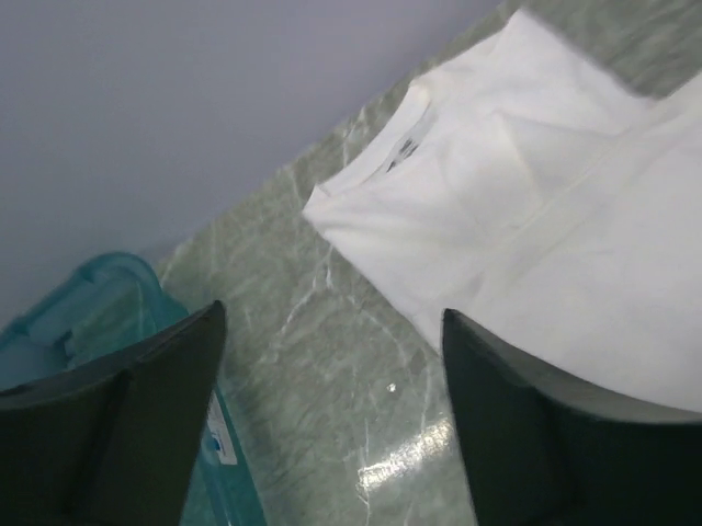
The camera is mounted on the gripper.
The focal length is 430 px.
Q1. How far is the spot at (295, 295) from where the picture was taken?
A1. 0.427 metres

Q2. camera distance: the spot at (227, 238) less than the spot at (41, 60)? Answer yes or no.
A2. no

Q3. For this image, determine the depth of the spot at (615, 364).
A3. 0.300 metres

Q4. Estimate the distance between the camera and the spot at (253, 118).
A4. 0.430 metres

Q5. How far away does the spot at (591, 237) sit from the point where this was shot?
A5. 0.331 metres

